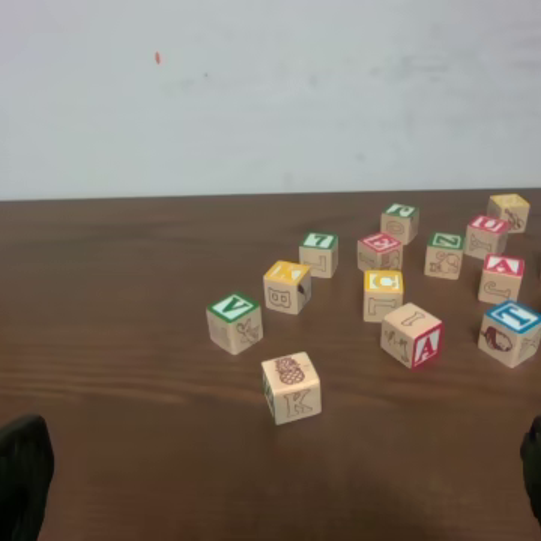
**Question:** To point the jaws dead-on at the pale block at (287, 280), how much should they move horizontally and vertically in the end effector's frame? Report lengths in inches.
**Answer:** 0.2 in to the right, 4.2 in down.

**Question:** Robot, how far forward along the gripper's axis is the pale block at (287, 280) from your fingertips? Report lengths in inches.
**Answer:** 10.9 in.

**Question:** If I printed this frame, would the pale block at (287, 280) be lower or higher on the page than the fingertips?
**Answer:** Higher.

